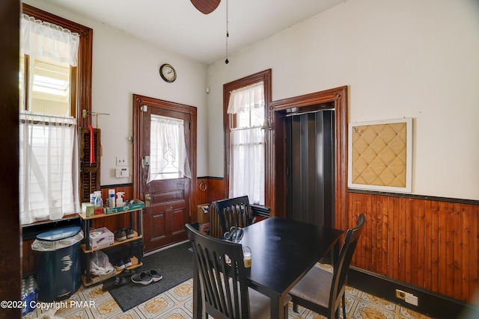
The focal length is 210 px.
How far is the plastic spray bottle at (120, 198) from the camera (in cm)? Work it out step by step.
Opposite edges: (120, 191), (120, 206)
Actual size ≈ 19.5 cm
Size in the image = 206 - 191 = 15 px
Distance from the camera = focal length · actual size / size in the image = 210 · 19.5 / 15 = 273.0 cm
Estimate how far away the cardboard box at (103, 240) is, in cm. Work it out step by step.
Opposite edges: (88, 238), (114, 238)
Actual size ≈ 30.3 cm
Size in the image = 114 - 88 = 26 px
Distance from the camera = focal length · actual size / size in the image = 210 · 30.3 / 26 = 244.7 cm
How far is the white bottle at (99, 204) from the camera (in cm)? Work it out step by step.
Opposite edges: (98, 190), (99, 214)
Actual size ≈ 28.7 cm
Size in the image = √((99 - 98)² + (214 - 190)²) = 24 px
Distance from the camera = focal length · actual size / size in the image = 210 · 28.7 / 24 = 251.1 cm
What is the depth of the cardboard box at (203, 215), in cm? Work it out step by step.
Opposite edges: (202, 204), (203, 223)
Actual size ≈ 34.7 cm
Size in the image = √((203 - 202)² + (223 - 204)²) = 19 px
Distance from the camera = focal length · actual size / size in the image = 210 · 34.7 / 19 = 383.5 cm
